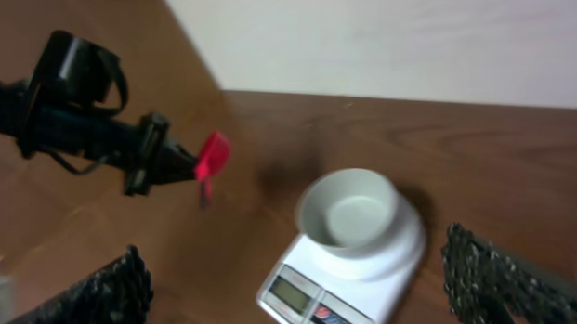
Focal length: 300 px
- What depth would a depth sensor at the camera report for the surface at x=155, y=308?
- 485 mm
- How far away from the viewer does the surface at x=436, y=257 sit?
- 360 mm
- Find out if the surface at x=115, y=211 is farther than 400 mm from the camera
- yes
- The surface at x=63, y=276 is how far from the camera?
- 662 mm
- what depth is the surface at x=124, y=299 at
- 82 mm
- Is the surface at x=553, y=83 located more distant from the camera compared to the surface at x=250, y=130?
- no
